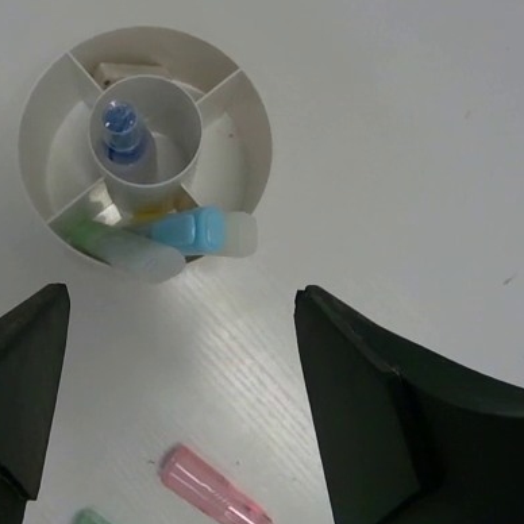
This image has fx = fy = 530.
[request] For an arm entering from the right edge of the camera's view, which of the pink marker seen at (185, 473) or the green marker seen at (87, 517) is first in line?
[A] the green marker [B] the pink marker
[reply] B
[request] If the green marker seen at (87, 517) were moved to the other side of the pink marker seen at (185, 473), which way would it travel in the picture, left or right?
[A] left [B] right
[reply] B
